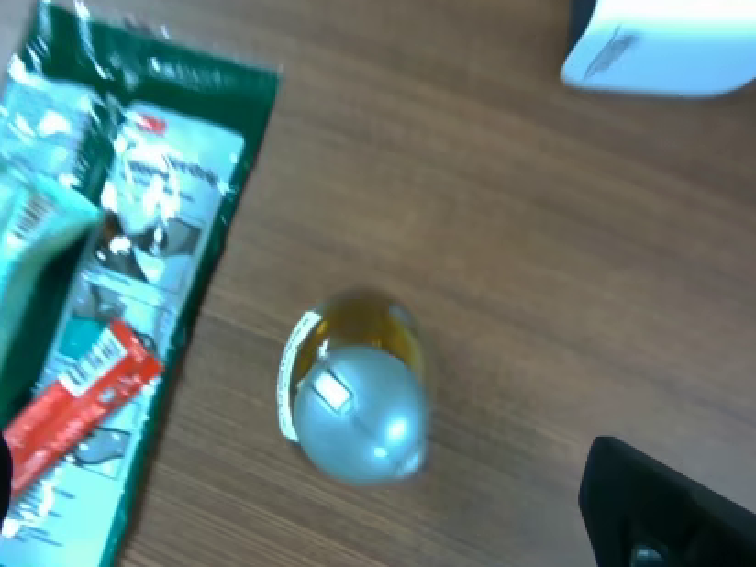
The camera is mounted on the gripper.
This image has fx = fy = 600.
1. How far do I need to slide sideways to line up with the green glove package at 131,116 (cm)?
8.6 centimetres to the left.
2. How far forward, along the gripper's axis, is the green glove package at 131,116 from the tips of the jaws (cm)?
23.4 centimetres.
